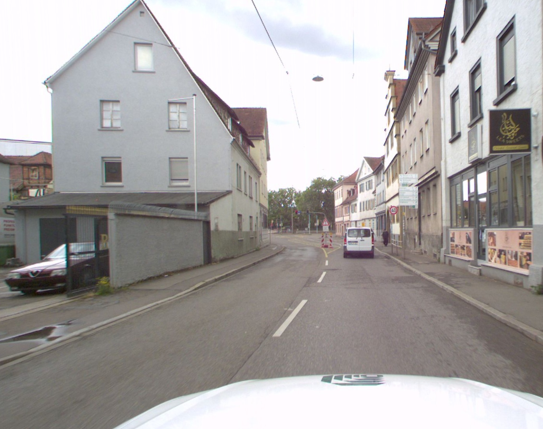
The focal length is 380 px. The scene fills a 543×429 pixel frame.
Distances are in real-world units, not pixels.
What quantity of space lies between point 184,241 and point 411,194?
37.4ft

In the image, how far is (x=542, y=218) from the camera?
737 cm

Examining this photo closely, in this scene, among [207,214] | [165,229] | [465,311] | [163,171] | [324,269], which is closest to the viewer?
[465,311]

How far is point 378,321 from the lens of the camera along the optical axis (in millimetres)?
6339

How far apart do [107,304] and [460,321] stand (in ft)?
25.9

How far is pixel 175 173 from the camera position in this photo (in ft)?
78.4

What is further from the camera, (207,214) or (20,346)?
(207,214)

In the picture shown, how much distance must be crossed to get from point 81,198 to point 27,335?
1666 centimetres

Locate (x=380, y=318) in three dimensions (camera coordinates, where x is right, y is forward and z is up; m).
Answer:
(1.99, 6.54, -1.85)

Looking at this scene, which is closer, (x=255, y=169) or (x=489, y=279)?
(x=489, y=279)

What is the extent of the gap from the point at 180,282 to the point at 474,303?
9.20m

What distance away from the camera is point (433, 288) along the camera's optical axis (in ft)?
32.6

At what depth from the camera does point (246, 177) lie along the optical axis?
29.9m

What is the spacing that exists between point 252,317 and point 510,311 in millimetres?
4718

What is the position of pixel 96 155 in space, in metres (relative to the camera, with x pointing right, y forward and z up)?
(-9.53, 23.98, 3.23)

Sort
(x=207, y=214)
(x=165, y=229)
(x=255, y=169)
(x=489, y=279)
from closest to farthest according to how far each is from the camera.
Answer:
(x=489, y=279) → (x=165, y=229) → (x=207, y=214) → (x=255, y=169)

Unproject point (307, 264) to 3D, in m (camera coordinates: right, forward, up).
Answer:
(1.85, 18.67, -2.47)

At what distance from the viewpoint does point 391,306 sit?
760cm

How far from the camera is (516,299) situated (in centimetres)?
689

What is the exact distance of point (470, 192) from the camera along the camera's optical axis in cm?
1273

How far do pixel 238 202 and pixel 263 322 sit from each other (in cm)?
1924

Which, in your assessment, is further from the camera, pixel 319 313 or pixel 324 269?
pixel 324 269

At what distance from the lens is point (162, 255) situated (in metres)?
14.5
